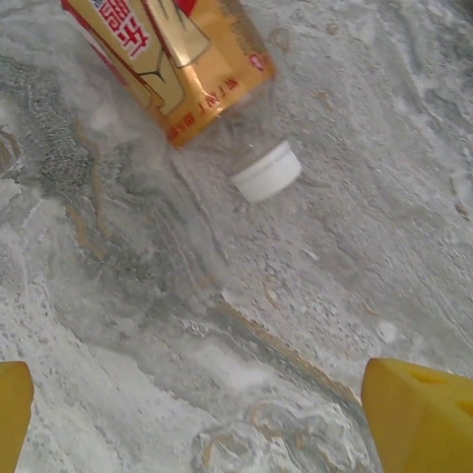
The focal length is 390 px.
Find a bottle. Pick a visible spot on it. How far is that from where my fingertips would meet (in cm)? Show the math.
Where the fingertips would meet: at (195, 382), depth ≈ 9.3 cm
Bottle: at (192, 59), depth ≈ 14.5 cm
Ahead = object depth − fingertip depth = 14.5 − 9.3 = 5.2 cm
Right of the fingertips ≈ 0.0 cm
Down from the fingertips ≈ -10.2 cm
Straight-line distance = √(ahead² + right² + down²) = √(5.2² + 0.0² + (-10.2)²) = 11.4 cm
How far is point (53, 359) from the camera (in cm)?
16.8
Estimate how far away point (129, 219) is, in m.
0.184
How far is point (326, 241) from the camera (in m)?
0.196
